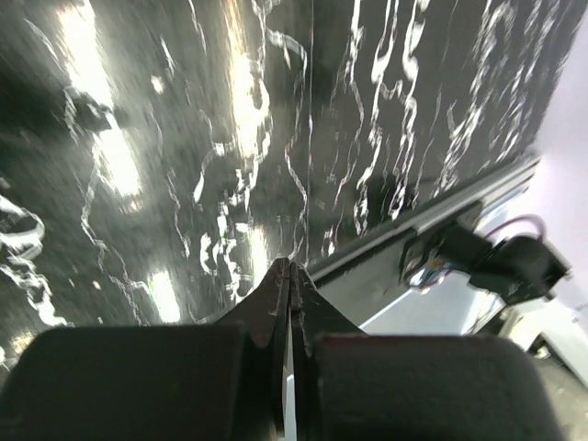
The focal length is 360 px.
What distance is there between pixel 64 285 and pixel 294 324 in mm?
198

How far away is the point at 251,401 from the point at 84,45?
19.3cm

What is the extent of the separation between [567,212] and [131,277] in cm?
77.3

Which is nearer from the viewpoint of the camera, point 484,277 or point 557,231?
point 484,277

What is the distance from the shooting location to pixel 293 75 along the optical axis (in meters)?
0.254

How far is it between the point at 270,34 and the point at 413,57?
16.0 cm

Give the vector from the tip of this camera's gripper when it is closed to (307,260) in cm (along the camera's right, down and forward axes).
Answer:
(1.4, 1.8, 21.6)

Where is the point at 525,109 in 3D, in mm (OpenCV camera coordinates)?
(350, -173, 537)

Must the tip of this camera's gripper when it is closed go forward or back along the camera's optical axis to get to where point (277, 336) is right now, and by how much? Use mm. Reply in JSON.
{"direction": "back", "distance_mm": 76}

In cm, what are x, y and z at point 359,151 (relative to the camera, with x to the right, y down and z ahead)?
(6.1, -6.9, 33.7)

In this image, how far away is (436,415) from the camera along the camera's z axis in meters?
0.029

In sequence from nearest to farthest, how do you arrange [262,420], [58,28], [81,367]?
[81,367] → [262,420] → [58,28]

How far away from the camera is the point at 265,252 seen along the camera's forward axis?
0.319m

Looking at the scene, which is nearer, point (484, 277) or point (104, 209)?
point (104, 209)

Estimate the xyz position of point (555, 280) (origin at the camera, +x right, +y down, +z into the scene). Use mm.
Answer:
(314, 69, 428)

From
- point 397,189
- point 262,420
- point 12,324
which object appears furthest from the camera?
point 397,189

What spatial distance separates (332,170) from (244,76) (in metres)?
0.124

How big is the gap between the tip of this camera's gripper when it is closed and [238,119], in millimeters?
135

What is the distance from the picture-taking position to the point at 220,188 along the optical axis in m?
0.259

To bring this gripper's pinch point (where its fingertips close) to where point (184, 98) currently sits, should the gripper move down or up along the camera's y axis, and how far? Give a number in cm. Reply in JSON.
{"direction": "up", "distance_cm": 9.4}

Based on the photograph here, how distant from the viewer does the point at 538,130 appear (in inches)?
24.09

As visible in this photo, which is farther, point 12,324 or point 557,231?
point 557,231

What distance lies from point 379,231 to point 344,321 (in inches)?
14.01

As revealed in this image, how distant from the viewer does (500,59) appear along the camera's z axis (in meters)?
0.423

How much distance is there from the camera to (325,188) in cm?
33.2

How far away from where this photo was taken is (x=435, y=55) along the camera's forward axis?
344 millimetres

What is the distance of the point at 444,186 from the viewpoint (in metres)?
0.484
